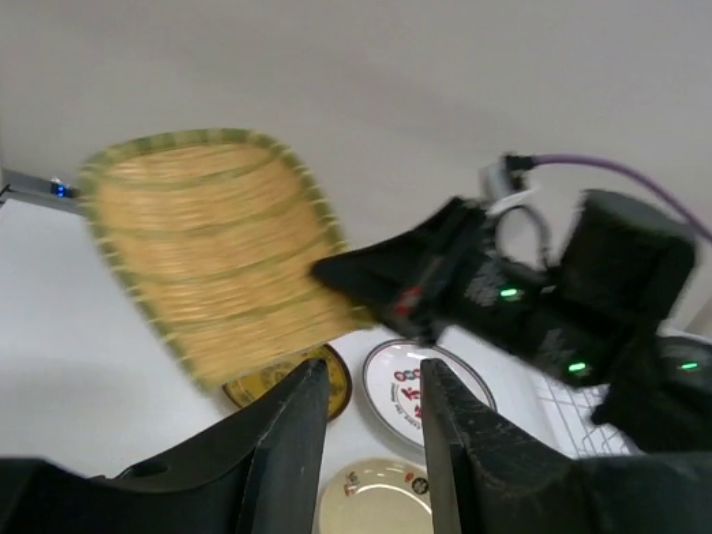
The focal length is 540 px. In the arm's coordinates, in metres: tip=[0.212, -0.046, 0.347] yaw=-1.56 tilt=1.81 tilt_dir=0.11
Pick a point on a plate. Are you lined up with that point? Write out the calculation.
Plate: pixel (375, 506)
Where the gripper would land if lowered vertically: below the image
Offset right in the image: about 0.115 m
Offset up in the image: about 0.183 m
Image right, in the arm's axes = (cos(yaw), sin(yaw)) = (cos(-1.56), sin(-1.56)) = (0.011, -1.000)
Image up, in the arm's axes = (-sin(yaw), cos(yaw)) = (1.000, 0.011)
Move = offset right * image right + offset up * image up = 0.115 * (0.011, -1.000) + 0.183 * (1.000, 0.011) = (0.184, -0.113) m
New position = tip + move = (0.212, -0.046) + (0.184, -0.113) = (0.396, -0.159) m
Length of the move = sqrt(0.184^2 + (-0.113)^2) = 0.216 m
Lined up (within 0.02 m)? 0.216 >= 0.02, so no
